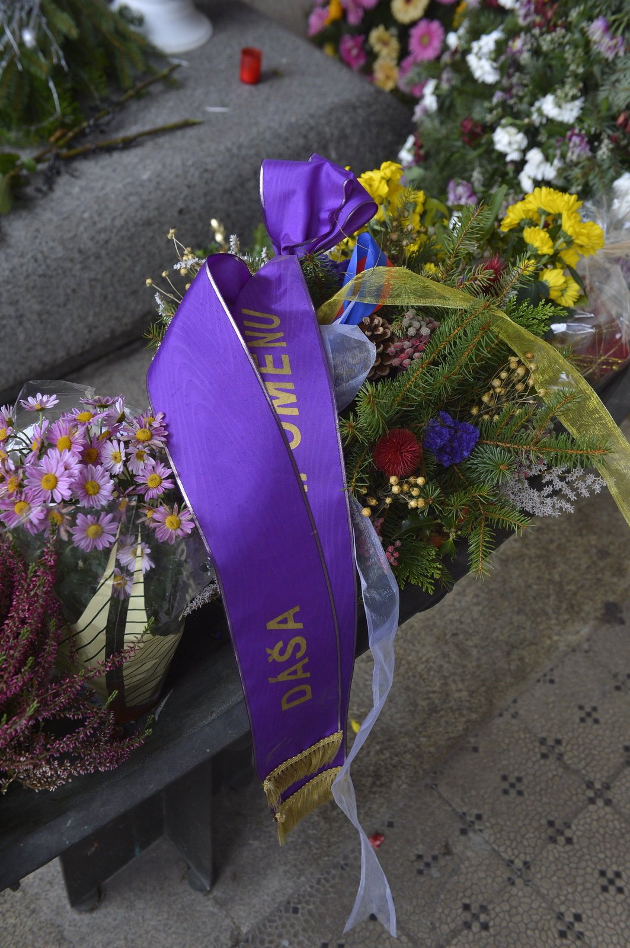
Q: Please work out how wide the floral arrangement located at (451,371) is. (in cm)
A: About 35.8 centimetres across.
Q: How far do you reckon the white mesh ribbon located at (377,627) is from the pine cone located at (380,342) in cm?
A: Roughly 24.5 centimetres.
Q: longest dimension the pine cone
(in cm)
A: Best guess, 5.6 centimetres.
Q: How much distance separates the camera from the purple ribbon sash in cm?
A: Close to 90.5 centimetres.
